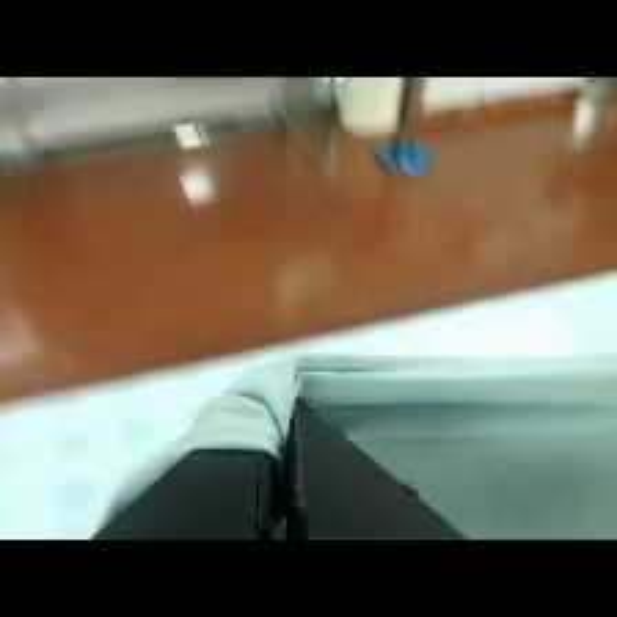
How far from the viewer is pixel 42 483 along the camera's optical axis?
73.0 cm

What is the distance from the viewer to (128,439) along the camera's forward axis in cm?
77.7

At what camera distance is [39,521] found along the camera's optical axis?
0.694m

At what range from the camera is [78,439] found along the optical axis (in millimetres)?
777

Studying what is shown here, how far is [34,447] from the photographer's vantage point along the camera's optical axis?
767mm

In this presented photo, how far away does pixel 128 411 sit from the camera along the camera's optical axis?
808 millimetres

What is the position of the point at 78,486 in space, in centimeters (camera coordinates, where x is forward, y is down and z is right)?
(72.9, 18.4, -23.0)

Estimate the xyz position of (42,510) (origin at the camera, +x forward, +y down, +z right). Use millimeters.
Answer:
(704, 204, -261)

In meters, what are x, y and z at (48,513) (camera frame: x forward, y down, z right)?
(0.701, 0.206, -0.254)

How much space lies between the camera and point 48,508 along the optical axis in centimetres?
70.7

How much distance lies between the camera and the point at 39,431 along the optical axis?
785 millimetres

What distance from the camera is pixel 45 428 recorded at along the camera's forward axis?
788 mm
